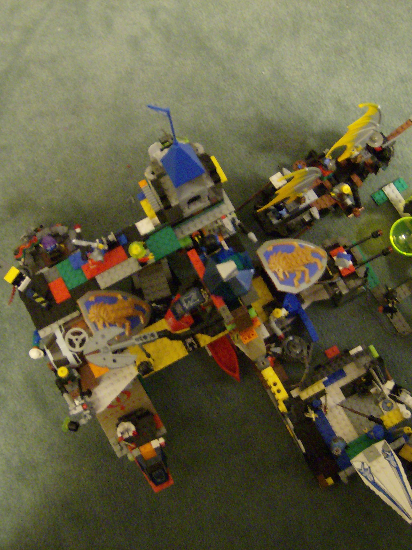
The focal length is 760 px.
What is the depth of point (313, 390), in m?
0.94
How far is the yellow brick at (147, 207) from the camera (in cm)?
83.4
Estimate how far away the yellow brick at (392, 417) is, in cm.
92.9
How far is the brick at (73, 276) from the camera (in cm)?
86.8
